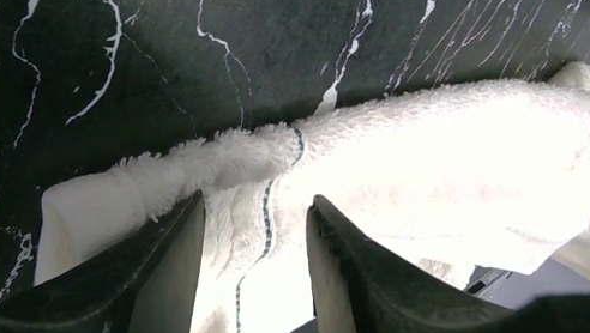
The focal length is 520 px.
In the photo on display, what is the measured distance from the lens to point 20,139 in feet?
0.32

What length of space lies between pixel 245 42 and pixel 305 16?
0.064 feet

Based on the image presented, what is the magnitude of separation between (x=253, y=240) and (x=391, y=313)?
0.10 metres

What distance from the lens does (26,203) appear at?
4.25 inches

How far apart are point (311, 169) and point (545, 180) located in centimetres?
18.8

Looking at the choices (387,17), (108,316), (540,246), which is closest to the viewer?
(108,316)

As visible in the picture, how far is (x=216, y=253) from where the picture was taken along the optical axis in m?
0.15

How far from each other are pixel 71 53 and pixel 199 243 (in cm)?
6.5

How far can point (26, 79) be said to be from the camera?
8.9 centimetres

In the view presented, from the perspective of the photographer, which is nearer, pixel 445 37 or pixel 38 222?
pixel 38 222

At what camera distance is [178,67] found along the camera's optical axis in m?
0.11

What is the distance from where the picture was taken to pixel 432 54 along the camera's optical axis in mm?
197

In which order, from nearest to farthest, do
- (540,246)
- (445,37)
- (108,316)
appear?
(108,316)
(445,37)
(540,246)

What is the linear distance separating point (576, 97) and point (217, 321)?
233 mm

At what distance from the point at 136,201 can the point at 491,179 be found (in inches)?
7.50

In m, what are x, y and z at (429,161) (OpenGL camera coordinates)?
(0.054, 0.003, -0.213)

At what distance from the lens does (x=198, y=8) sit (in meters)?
0.11

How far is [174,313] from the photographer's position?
0.374 feet

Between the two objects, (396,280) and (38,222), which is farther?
(38,222)

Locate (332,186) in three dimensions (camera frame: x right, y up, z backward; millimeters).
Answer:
(12, -6, -175)

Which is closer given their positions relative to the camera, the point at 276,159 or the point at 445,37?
the point at 276,159

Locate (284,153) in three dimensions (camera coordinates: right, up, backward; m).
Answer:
(-0.003, 0.004, -0.151)

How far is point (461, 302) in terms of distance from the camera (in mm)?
73
